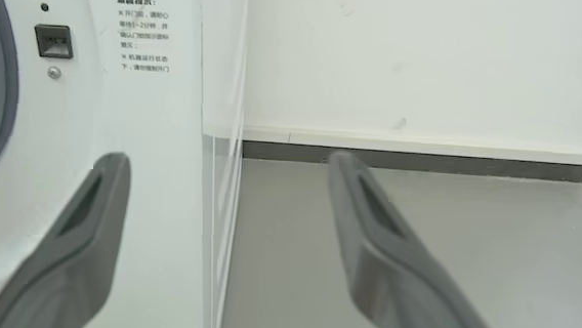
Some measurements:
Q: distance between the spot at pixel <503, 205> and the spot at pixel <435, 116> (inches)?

8.2 in.

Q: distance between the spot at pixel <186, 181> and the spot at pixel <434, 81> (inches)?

27.5 in.

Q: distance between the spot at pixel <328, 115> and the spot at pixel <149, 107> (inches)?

27.6 in.

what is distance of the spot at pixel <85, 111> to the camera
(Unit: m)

0.333 m.

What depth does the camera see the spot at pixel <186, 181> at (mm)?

346 mm.

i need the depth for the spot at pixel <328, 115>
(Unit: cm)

99.1 cm.

